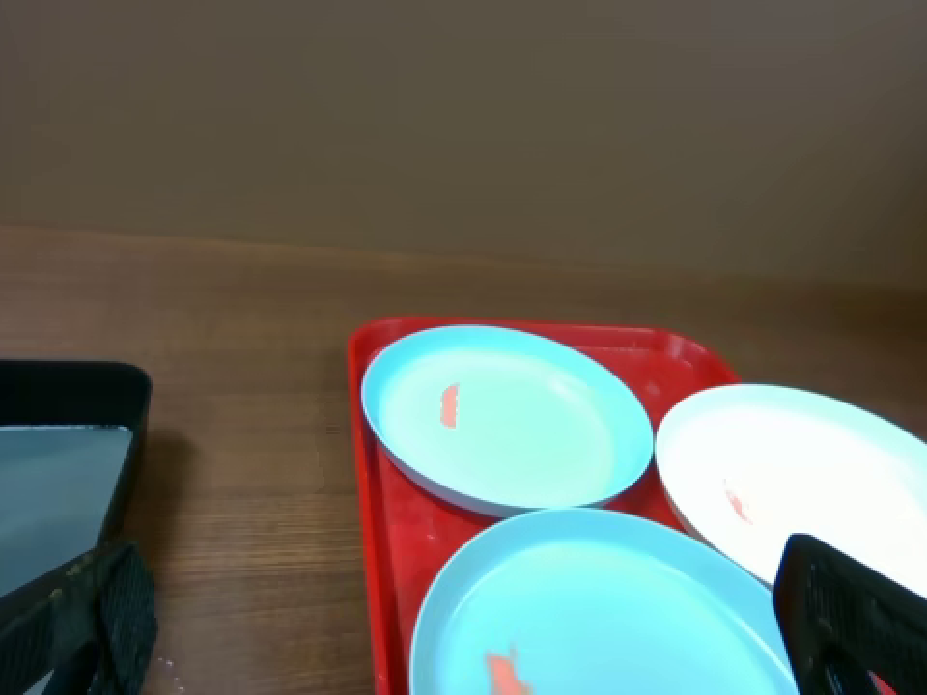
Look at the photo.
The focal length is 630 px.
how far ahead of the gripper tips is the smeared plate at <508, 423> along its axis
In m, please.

Something like 0.276 meters.

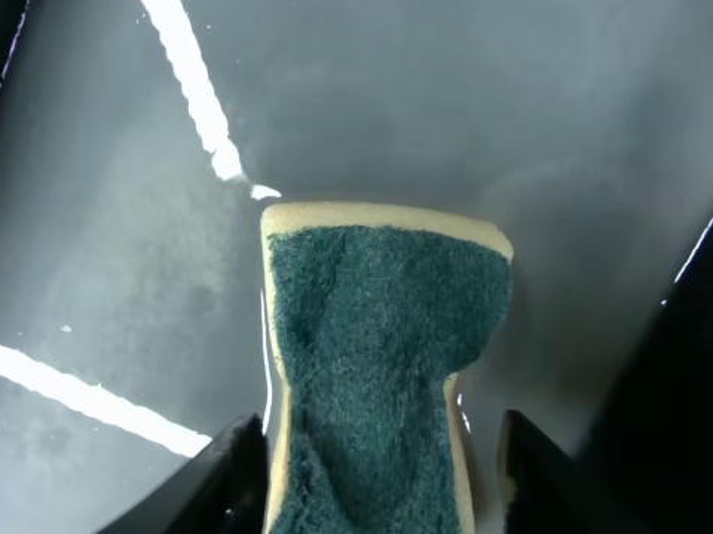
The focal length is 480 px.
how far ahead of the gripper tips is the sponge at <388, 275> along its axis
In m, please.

Something like 0.012 meters.

